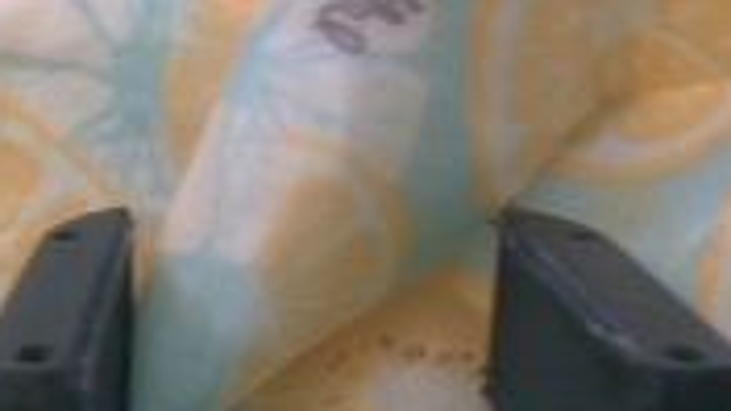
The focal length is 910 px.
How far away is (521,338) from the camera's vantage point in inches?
3.71

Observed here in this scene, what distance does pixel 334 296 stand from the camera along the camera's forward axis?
0.301ft

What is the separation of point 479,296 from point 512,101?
27mm

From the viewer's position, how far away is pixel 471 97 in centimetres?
9.5

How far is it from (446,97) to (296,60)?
1.6 centimetres

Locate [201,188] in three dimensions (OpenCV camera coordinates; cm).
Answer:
(-1.6, -0.2, 8.9)

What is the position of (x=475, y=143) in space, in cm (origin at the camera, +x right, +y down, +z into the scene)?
(1.1, -0.6, 9.4)

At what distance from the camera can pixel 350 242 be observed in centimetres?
9.0

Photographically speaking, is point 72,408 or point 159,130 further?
point 159,130

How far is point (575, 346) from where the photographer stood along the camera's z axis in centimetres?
8.3

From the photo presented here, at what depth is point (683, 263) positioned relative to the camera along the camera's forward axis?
4.26 inches

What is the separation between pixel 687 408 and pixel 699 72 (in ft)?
0.176

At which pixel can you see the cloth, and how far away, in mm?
(272,226), 86 mm

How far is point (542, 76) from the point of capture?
9.6 centimetres

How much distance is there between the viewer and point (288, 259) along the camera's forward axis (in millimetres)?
87

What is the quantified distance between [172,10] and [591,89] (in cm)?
5.1
